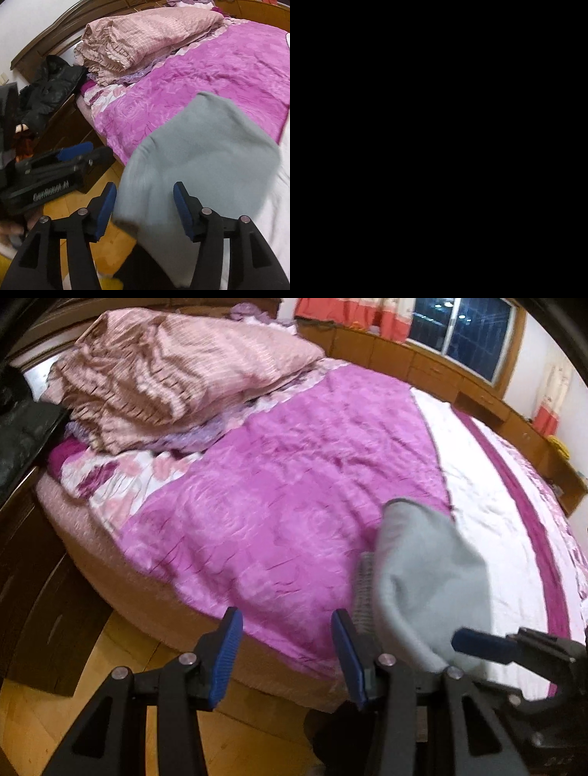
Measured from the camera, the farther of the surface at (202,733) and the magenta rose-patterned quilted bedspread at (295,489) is the surface at (202,733).
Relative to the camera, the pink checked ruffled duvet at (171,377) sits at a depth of 29.1 centimetres.
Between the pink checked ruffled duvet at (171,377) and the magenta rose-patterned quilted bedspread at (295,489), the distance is 29.1 centimetres.
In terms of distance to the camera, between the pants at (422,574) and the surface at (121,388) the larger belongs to the surface at (121,388).
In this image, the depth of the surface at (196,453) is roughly 30.0 centimetres.
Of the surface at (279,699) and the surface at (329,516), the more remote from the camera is the surface at (279,699).
